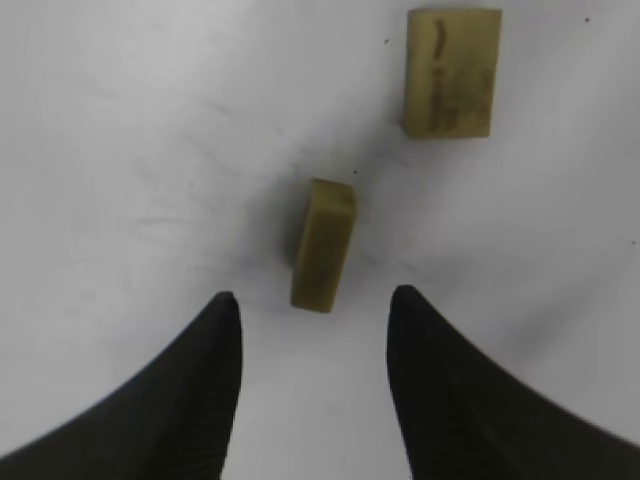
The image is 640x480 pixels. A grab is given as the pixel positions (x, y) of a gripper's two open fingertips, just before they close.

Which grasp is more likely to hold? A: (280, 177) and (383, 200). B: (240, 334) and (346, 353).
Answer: A

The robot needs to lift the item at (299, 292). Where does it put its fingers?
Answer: [[261, 225], [378, 247]]

